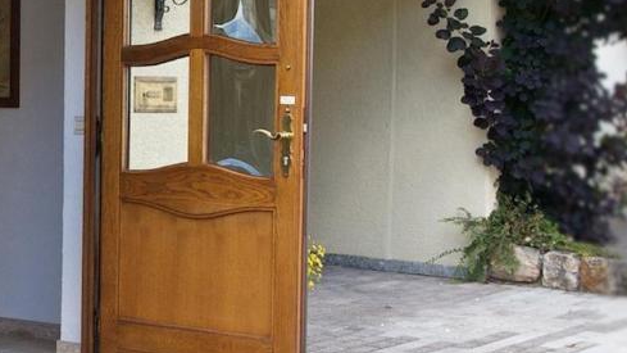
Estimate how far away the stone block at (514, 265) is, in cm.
913.3
